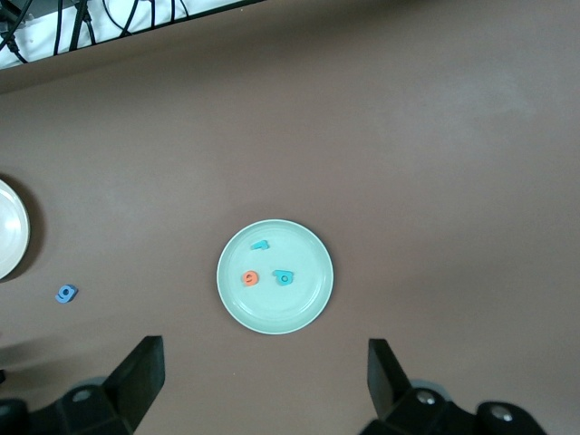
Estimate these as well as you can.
The distance of the spot at pixel (51, 338) from the green plate @ (282, 313) is about 41.8 cm.
The spot at pixel (236, 364) is at a depth of 63.1 cm.
Measured from the camera, the spot at pixel (207, 70) is 61.1 cm away.
The Euclidean distance from the spot at pixel (175, 188) to the spot at pixel (158, 332) measures 25.9 cm.
